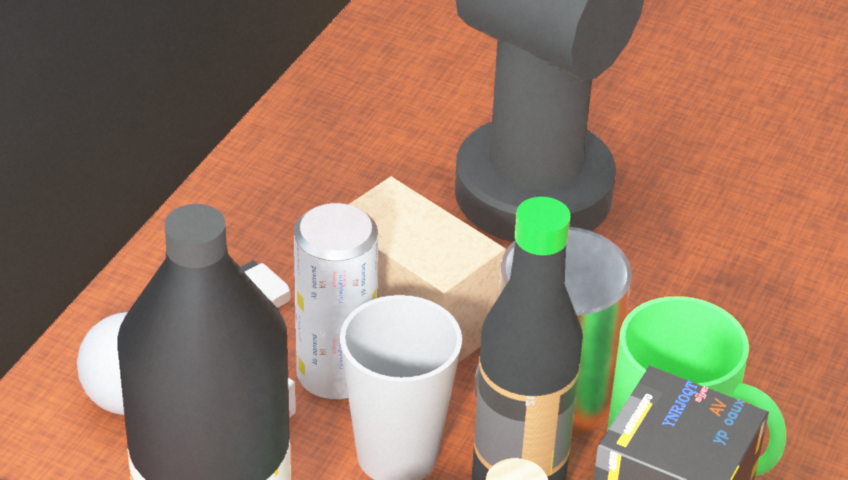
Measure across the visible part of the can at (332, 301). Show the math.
Actual size ≈ 4.7 cm
Opposite edges: (295, 301), (368, 301)
Size in pixels = 368 - 295 = 73 px
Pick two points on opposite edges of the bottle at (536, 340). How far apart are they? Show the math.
Actual size ≈ 5.9 cm
Opposite edges: (481, 336), (581, 344)
Size in pixels = √((581 - 481)² + (344 - 336)²) = 100 px
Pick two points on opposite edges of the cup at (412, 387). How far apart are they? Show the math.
Actual size ≈ 6.4 cm
Opposite edges: (347, 387), (451, 387)
Size in pixels = 451 - 347 = 104 px
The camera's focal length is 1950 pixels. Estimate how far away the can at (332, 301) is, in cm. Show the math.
Depth = focal length × actual size / size in pixels = 1950 × 4.7 / 73 = 125.5 cm
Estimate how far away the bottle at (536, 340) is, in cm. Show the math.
Depth = focal length × actual size / size in pixels = 1950 × 5.9 / 100 = 115.0 cm
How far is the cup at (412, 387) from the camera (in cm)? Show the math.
Depth = focal length × actual size / size in pixels = 1950 × 6.4 / 104 = 120.0 cm
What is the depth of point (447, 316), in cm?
120.5
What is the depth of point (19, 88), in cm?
164.8
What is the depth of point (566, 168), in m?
1.403
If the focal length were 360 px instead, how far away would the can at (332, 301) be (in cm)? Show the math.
Depth = focal length × actual size / size in pixels = 360 × 4.7 / 73 = 23.2 cm
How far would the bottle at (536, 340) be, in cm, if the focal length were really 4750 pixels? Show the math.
Depth = focal length × actual size / size in pixels = 4750 × 5.9 / 100 = 280.2 cm
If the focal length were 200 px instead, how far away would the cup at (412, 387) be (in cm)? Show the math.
Depth = focal length × actual size / size in pixels = 200 × 6.4 / 104 = 12.3 cm
